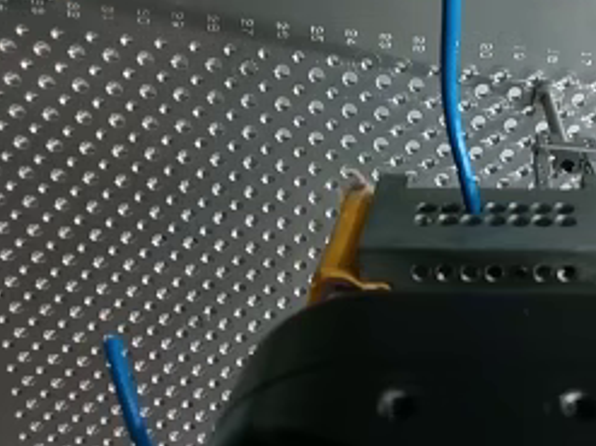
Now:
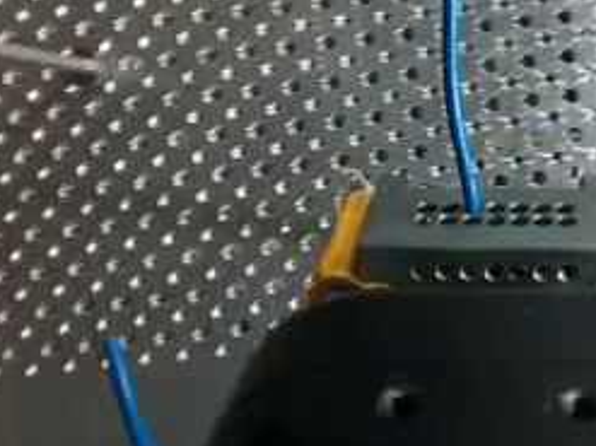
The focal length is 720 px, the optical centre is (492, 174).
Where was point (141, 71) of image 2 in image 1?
out of view
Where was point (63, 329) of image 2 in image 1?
out of view
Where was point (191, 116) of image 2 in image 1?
out of view
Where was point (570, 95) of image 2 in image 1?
out of view
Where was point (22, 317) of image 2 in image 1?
out of view
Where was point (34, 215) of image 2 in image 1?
out of view
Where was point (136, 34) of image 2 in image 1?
out of view
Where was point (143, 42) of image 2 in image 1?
out of view
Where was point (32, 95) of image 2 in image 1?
out of view
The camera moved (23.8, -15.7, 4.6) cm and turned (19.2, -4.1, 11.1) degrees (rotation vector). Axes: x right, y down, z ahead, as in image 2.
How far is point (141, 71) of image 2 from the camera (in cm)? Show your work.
In image 1: out of view, so can't triangulate
Depth ≈ 36.8 cm
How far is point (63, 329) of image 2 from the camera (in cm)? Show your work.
In image 1: out of view, so can't triangulate
Depth ≈ 37.7 cm
